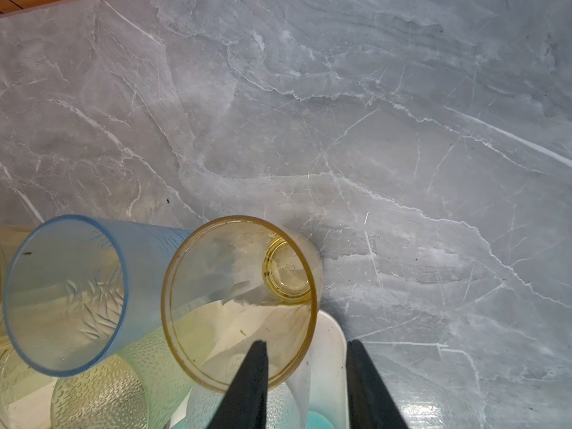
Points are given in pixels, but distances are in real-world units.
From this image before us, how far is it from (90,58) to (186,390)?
378 mm

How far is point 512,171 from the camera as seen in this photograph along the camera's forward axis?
0.760 ft

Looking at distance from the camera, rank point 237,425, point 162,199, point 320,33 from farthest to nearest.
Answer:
1. point 162,199
2. point 320,33
3. point 237,425

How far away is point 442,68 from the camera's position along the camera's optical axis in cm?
25.2

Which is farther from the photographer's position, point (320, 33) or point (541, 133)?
point (320, 33)

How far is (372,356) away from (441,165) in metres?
0.18

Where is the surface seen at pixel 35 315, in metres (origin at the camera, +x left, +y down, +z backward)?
(0.153, 0.058, -0.187)

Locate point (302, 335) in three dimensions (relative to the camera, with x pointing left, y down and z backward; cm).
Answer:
(-0.9, 5.8, -14.3)

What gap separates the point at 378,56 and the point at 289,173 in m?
0.15

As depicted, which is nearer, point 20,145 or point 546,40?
point 546,40

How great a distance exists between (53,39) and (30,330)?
372 mm

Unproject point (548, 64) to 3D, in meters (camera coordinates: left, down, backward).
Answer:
(-0.249, -0.133, -0.228)

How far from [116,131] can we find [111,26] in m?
0.13

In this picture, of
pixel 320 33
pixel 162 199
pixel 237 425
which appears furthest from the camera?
pixel 162 199

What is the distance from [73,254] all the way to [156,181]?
137 mm

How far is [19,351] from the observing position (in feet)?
0.57

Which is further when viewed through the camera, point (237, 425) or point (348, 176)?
point (348, 176)

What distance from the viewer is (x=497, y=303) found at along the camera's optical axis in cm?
23.0

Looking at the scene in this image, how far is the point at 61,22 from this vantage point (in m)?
0.37

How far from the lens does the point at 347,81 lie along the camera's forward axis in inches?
10.85

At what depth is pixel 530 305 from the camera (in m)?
0.22

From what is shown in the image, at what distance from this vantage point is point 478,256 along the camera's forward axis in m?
0.24

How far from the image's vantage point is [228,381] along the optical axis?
146 millimetres
